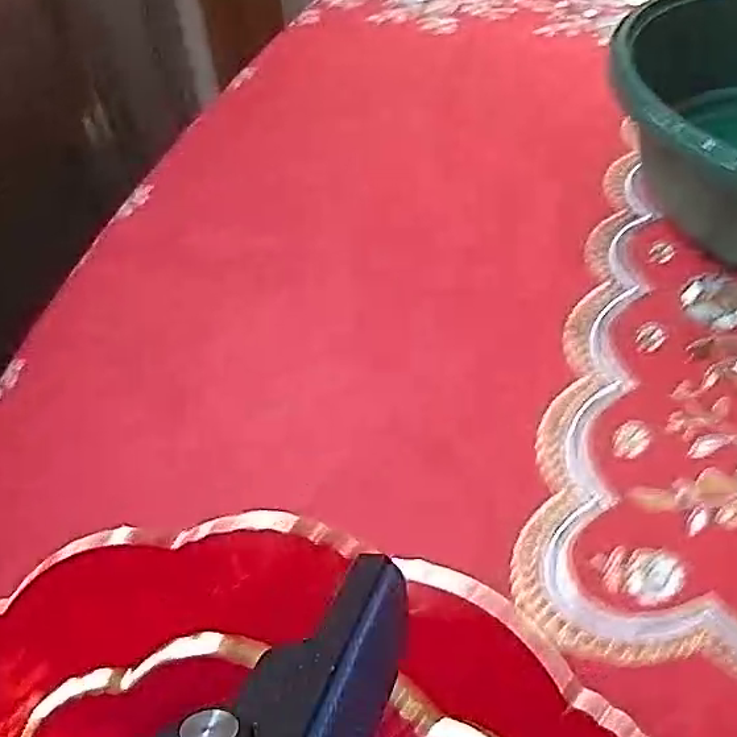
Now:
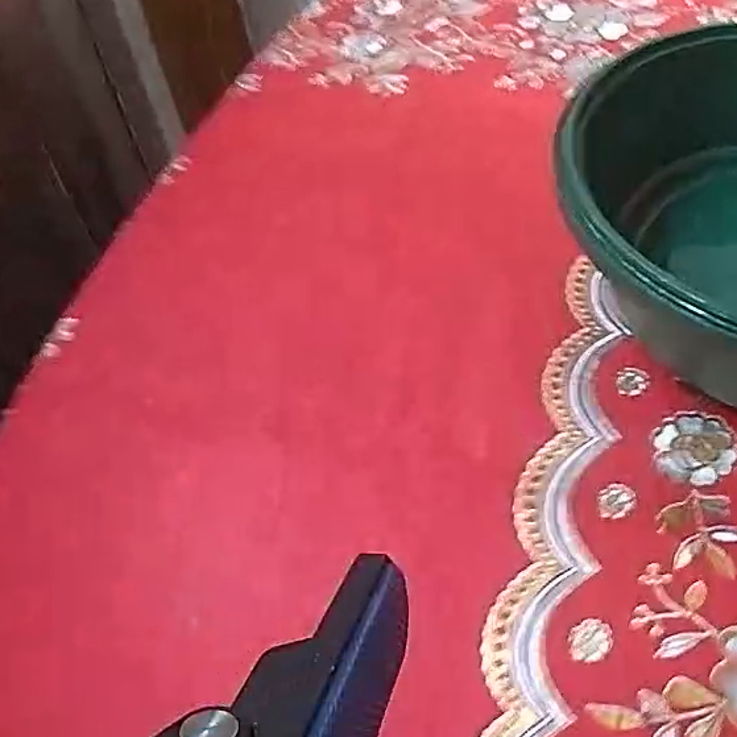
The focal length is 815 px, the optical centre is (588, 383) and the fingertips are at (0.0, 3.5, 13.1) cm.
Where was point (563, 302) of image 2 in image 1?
[602, 192]
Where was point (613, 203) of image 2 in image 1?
[663, 98]
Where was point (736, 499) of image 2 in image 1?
out of view
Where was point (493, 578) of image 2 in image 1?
[546, 388]
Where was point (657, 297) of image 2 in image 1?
[704, 161]
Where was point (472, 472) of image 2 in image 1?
[525, 310]
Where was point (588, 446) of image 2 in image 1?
[626, 294]
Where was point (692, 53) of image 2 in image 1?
[719, 5]
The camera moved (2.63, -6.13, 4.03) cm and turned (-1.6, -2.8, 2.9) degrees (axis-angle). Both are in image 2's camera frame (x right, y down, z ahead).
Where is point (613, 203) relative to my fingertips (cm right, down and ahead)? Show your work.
In image 1: (663, 98)
Lens distortion: too large to triangulate
Depth by eye: about 29.2 cm
Right of the camera = (x - centre x) * depth / focal length = (613 - 588) * 29.2 / 815 = 0.9 cm
Down from the camera = (y - centre y) * depth / focal length = (203 - 383) * 29.2 / 815 = -6.4 cm
From the fingertips = (right, down, depth) - fingertips = (0.9, -6.4, 29.2) - (0.0, 3.5, 13.1) = (0.9, -9.9, 16.1) cm
If I closed now, would that point be between the fingertips? no
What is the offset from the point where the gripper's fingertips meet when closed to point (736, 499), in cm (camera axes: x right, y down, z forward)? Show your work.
In image 1: out of view, so can't triangulate
Depth by eye: about 24.3 cm
Right of the camera = (x - centre x) * depth / focal length = (736 - 588) * 24.3 / 815 = 4.4 cm
Down from the camera = (y - centre y) * depth / focal length = (499 - 383) * 24.3 / 815 = 3.5 cm
From the fingertips = (right, down, depth) - fingertips = (4.4, 3.5, 24.3) - (0.0, 3.5, 13.1) = (4.4, 0.0, 11.2) cm
If I closed now, would that point be between the fingertips? no
